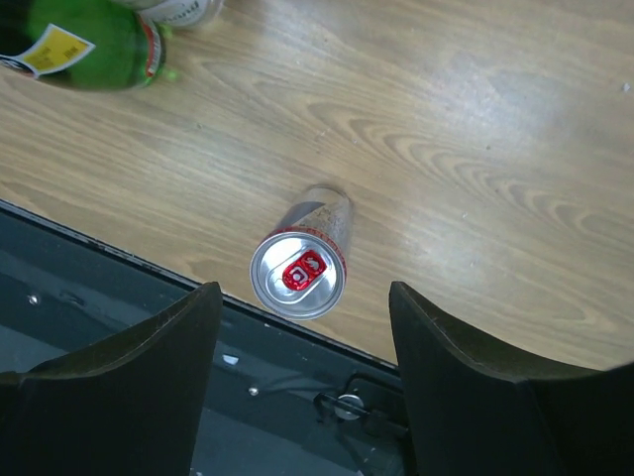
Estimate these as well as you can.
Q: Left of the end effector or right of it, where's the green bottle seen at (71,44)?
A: left
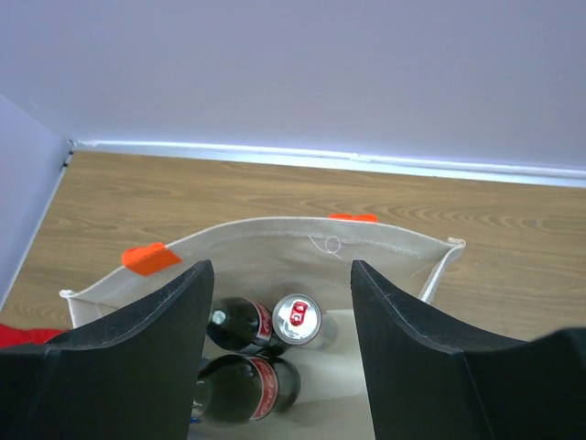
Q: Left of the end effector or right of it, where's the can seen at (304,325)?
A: right
